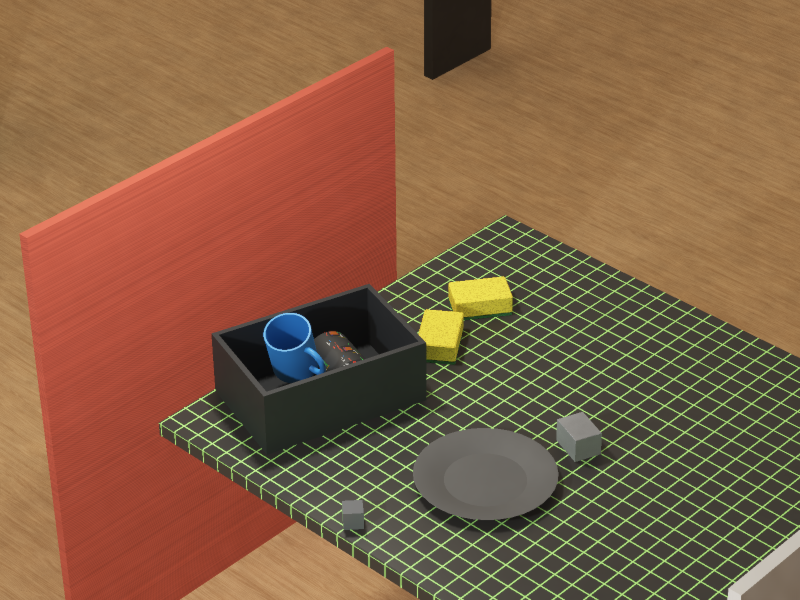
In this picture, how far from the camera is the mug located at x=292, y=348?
The depth is 12.5 feet.

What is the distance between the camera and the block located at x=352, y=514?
That's 11.5 feet.

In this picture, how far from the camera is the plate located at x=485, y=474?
Somewhere near 11.9 feet.

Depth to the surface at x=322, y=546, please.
I'd say 15.2 feet.

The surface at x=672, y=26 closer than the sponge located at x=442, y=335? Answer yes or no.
no

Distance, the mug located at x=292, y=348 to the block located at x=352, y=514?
Straight line: 1.3 feet.

